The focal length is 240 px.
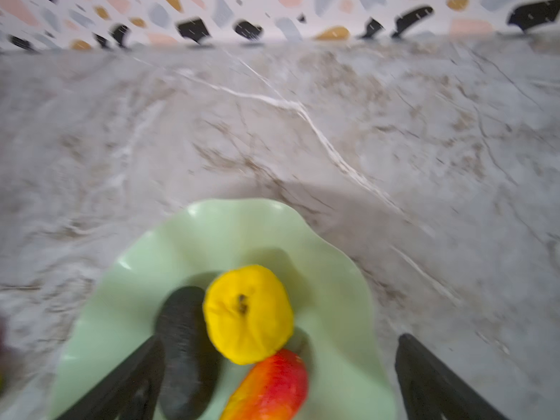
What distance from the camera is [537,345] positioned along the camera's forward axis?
0.183 meters

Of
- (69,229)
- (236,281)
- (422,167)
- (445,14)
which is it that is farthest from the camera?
(445,14)

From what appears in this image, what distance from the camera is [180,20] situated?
40.6 cm

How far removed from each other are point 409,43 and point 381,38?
0.049 meters

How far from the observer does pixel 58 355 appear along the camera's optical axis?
238 mm

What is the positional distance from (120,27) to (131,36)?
1.9 centimetres

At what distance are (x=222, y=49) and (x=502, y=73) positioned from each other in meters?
0.384

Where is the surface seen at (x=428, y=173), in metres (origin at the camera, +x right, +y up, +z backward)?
(0.155, 0.035, -0.251)

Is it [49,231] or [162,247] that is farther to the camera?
[49,231]

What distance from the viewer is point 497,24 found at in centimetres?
32.8

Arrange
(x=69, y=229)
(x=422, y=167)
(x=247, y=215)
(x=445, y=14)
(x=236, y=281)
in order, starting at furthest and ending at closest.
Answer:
(x=445, y=14) > (x=69, y=229) > (x=422, y=167) > (x=247, y=215) > (x=236, y=281)

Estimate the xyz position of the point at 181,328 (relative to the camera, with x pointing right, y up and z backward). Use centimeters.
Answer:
(-7.5, -8.4, -18.3)

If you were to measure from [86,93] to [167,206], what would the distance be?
27.8cm

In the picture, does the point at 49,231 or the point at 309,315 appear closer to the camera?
the point at 309,315

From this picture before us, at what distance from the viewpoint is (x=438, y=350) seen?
192mm

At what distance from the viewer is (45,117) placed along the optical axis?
38.7 centimetres

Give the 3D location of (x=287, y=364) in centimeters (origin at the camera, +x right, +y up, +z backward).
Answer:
(0.5, -10.5, -17.6)

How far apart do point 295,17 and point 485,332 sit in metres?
0.432

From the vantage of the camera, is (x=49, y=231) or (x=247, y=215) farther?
(x=49, y=231)

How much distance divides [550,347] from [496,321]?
0.035 metres

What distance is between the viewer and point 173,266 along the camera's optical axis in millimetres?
216

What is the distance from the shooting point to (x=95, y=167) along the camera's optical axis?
328 mm

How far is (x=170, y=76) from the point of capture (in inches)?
14.97
